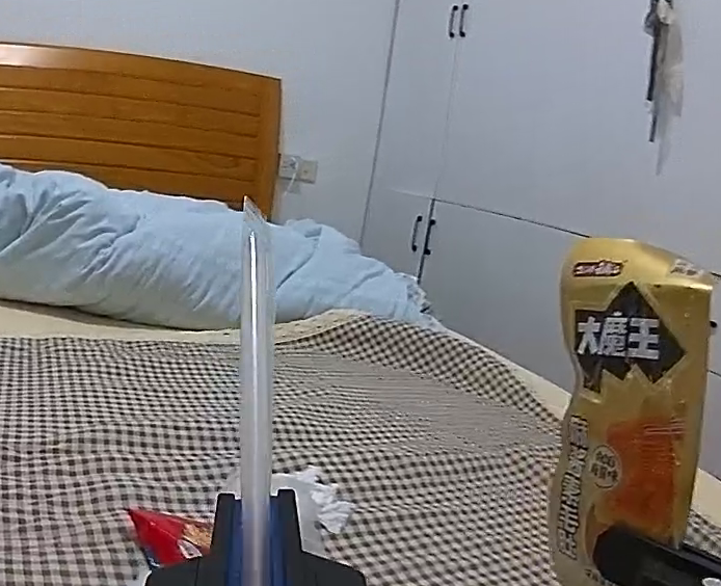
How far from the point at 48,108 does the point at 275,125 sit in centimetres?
79.8

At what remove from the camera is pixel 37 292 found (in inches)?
38.51

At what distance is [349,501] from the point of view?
58.3 cm

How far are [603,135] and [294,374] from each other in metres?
1.11

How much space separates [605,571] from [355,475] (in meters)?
0.46

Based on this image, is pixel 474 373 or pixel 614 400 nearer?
pixel 614 400

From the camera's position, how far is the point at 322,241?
4.154 ft

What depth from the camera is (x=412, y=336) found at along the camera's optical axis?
1071 millimetres

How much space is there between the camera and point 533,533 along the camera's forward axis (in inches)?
23.11

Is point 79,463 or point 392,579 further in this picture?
point 79,463

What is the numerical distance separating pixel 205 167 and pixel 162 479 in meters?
1.73

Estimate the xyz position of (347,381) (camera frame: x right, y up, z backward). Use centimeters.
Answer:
(-1.8, -12.7, -91.6)

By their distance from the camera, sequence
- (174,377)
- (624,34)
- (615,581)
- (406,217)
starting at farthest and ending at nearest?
(406,217) > (624,34) > (174,377) > (615,581)

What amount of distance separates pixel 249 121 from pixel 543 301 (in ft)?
3.85

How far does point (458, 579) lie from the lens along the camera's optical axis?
48.6cm

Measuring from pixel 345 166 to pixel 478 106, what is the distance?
2.184 feet

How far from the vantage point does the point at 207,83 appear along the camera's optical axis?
2.08m

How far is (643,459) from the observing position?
0.18 meters

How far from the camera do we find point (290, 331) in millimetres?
1064

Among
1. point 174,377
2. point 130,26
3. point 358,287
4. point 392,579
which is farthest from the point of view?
point 130,26

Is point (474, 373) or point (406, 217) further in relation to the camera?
point (406, 217)

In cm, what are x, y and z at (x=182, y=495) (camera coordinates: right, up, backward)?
(-15.2, -17.5, -52.0)

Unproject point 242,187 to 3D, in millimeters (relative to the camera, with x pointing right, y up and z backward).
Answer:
(-406, 374, -2205)
